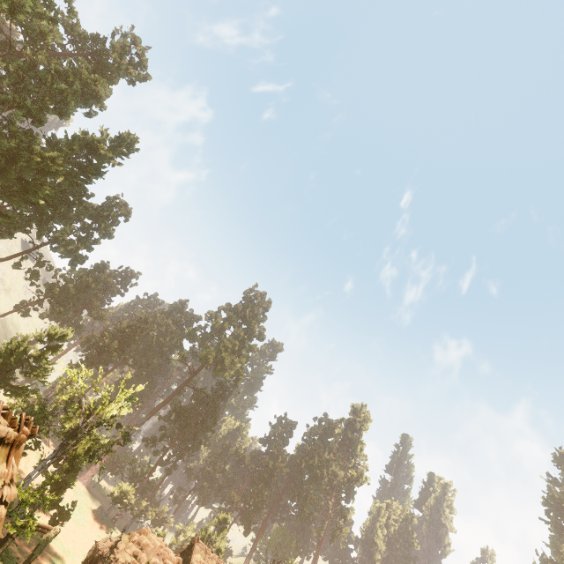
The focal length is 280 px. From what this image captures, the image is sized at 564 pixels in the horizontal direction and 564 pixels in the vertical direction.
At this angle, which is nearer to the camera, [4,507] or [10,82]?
[4,507]

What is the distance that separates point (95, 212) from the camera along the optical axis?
47.5 meters

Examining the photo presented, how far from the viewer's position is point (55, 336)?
33.2m

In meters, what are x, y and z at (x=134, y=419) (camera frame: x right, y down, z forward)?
(-37.07, 34.41, 70.81)

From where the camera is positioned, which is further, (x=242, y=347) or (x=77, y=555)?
(x=242, y=347)

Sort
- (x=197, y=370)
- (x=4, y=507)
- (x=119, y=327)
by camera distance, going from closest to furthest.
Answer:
(x=4, y=507) < (x=119, y=327) < (x=197, y=370)

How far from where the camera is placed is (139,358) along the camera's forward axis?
202 ft

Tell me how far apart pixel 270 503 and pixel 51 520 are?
2063 inches

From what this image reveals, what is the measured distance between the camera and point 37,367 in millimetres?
32188

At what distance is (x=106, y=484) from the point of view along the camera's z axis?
65375mm

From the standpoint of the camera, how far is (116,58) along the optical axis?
40.8 metres

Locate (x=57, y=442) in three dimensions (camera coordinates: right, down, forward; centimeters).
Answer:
(-4486, 3217, 5641)

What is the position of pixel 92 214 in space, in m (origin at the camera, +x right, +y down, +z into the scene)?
(-31.76, -11.33, 47.38)

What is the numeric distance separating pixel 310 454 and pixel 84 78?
83.7 meters

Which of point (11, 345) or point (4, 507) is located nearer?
point (4, 507)

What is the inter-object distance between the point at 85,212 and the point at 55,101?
1810 cm

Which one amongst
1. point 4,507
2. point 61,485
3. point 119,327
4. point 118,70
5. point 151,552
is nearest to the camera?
point 4,507

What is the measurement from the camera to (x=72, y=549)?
31438mm

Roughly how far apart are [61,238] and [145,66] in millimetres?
31931

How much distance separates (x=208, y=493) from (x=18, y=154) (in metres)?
72.2

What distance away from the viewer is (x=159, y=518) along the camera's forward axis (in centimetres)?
5778

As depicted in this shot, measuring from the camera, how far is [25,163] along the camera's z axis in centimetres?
3338

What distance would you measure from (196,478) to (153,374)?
88.5 feet
